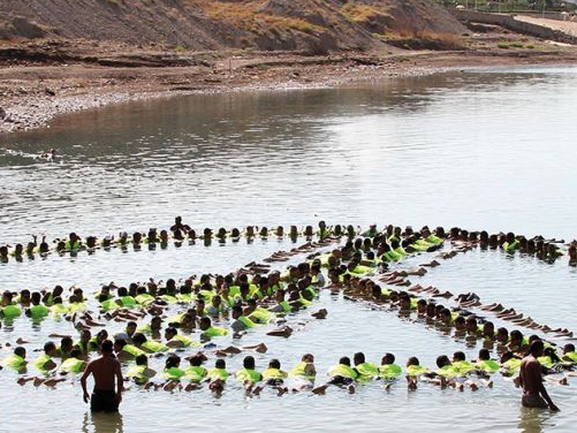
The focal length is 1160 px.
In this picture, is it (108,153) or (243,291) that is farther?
(108,153)

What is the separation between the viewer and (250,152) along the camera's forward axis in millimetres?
55000

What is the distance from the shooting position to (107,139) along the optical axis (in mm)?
57548

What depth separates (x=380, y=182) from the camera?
153ft

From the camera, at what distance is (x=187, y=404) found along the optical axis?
20541 mm

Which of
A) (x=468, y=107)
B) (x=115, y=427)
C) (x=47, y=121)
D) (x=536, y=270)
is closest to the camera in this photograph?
(x=115, y=427)

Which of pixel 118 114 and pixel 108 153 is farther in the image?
pixel 118 114

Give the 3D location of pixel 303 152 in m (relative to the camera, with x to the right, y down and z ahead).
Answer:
(0.71, -3.04, 55.31)

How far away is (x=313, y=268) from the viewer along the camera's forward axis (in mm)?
28971

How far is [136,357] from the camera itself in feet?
72.2

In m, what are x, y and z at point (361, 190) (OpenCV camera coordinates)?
(2.78, -0.99, 44.54)

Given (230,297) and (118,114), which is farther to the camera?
(118,114)

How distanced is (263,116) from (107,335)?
47349 mm

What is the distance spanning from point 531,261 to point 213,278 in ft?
29.2

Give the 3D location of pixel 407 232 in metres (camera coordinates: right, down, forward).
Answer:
(3.46, 0.45, 33.95)

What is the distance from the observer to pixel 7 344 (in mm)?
23750

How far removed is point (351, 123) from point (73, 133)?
55.6 ft

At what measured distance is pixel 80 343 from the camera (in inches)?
897

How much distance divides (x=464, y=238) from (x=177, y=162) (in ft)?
66.9

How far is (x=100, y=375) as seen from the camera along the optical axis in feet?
62.4

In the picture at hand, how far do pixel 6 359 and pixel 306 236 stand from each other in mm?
13842

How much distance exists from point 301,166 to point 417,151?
7.79 m

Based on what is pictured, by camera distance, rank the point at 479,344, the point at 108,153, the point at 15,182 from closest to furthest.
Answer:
the point at 479,344 → the point at 15,182 → the point at 108,153
